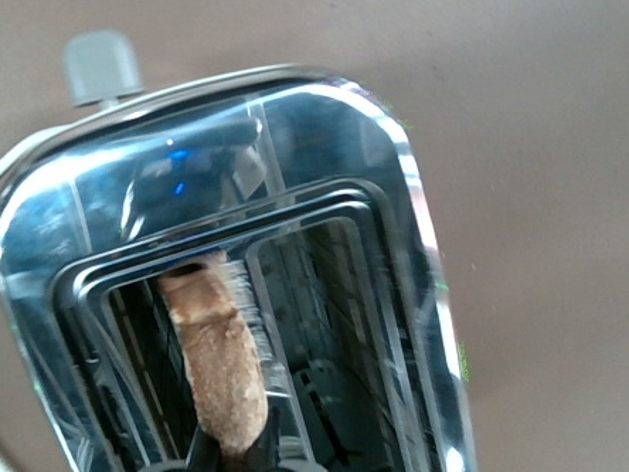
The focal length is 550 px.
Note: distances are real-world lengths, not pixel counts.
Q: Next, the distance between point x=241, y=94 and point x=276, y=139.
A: 0.7 inches
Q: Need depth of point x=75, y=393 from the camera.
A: 7.2 inches
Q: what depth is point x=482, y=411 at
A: 17.8 inches
